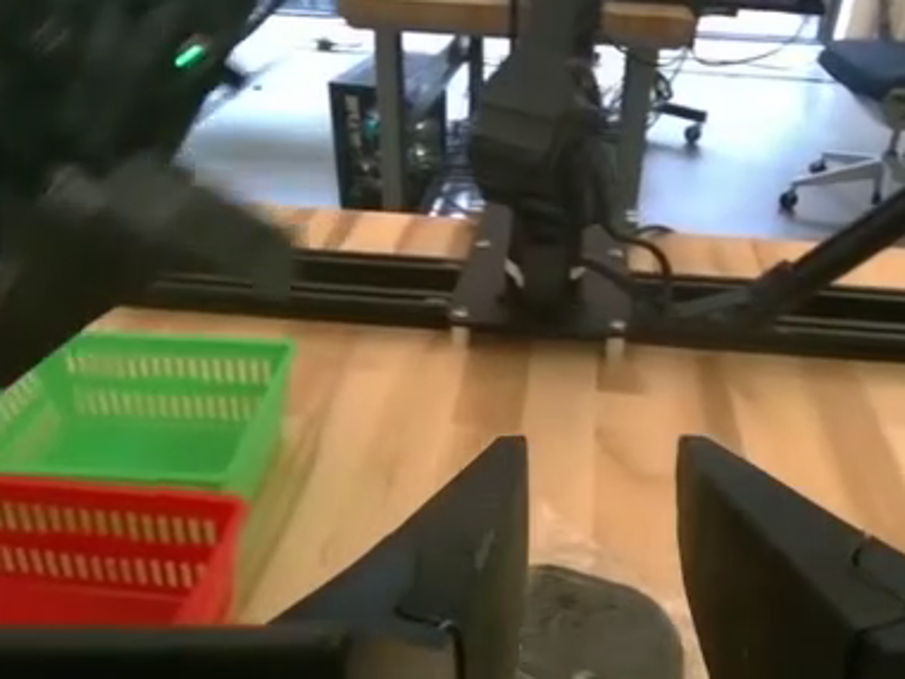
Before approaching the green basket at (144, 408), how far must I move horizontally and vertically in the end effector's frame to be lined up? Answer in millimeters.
left: 243 millimeters, down: 135 millimeters
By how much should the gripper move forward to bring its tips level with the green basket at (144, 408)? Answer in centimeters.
30.6 centimeters
